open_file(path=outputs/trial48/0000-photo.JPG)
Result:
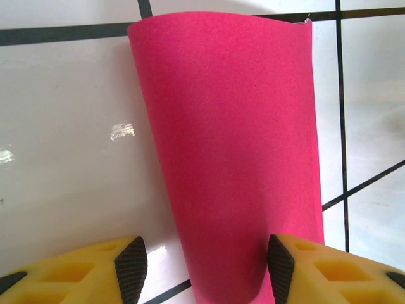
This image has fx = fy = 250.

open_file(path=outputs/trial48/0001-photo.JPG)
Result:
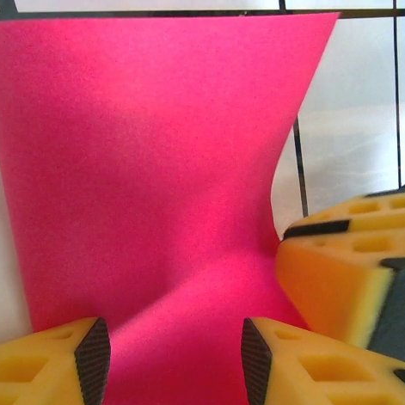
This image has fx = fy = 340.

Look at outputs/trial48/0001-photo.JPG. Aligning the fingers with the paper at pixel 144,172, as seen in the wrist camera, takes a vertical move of 1.6 in up.
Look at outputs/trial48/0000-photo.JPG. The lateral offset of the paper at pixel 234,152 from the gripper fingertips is 0.4 in to the right.
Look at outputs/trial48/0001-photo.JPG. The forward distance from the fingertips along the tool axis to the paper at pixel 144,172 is 0.7 in.
